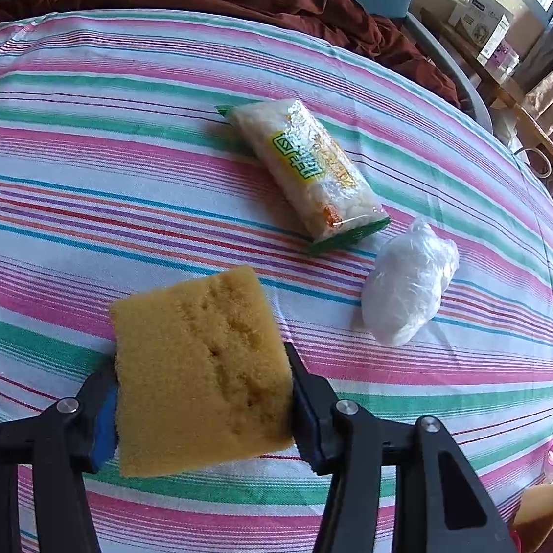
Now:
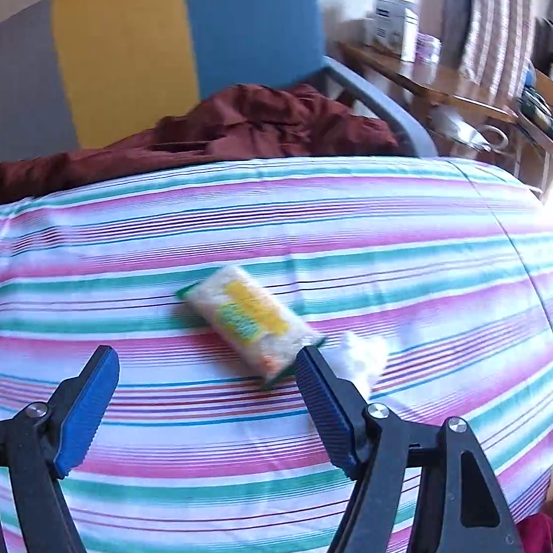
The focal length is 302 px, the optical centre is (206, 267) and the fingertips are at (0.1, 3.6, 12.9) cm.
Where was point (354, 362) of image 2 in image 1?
[432, 251]
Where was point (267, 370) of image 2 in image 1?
[325, 223]
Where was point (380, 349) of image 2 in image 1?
[453, 253]
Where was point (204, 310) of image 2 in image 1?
[251, 131]
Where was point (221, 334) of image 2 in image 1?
[268, 164]
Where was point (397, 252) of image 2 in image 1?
[457, 184]
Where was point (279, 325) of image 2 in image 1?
[344, 178]
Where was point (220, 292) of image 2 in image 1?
[276, 117]
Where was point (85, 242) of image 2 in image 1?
[112, 47]
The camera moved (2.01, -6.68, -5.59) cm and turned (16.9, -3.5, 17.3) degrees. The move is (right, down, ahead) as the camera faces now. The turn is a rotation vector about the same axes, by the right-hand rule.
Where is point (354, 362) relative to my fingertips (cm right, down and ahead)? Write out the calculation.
Match in image 1: (432, 251)
Lens distortion: too large to triangulate
Estimated depth ≈ 16.5 cm
Right of the camera ≈ 9.2 cm
Down from the camera ≈ 6.0 cm
Offset = (right, down, depth) − fingertips = (9.2, 6.0, 16.5) − (0.1, 3.6, 12.9) = (9.1, 2.4, 3.6) cm
Between the fingers? no
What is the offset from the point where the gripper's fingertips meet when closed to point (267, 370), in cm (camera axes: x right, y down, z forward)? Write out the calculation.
Match in image 1: (325, 223)
Lens distortion: too large to triangulate
Estimated depth ≈ 19.0 cm
Right of the camera ≈ 4.1 cm
Down from the camera ≈ 6.9 cm
Offset = (right, down, depth) − fingertips = (4.1, 6.9, 19.0) − (0.1, 3.6, 12.9) = (4.0, 3.3, 6.1) cm
Between the fingers? no
